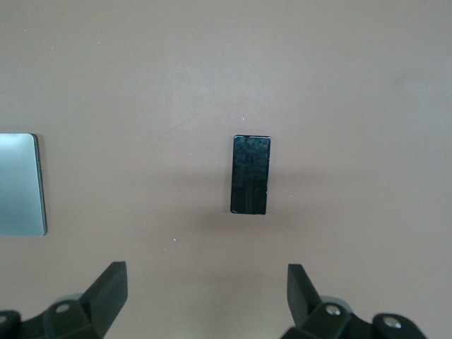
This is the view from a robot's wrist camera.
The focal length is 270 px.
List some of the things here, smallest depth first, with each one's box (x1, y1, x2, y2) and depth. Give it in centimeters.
- black smartphone: [230, 135, 270, 215], 53.3 cm
- silver laptop: [0, 133, 47, 237], 55.8 cm

